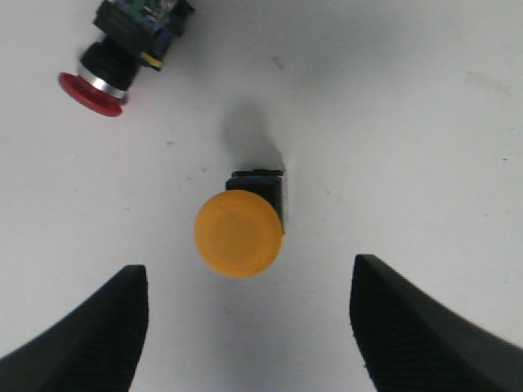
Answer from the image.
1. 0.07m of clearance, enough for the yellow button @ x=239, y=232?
yes
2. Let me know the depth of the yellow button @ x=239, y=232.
16.5cm from the camera.
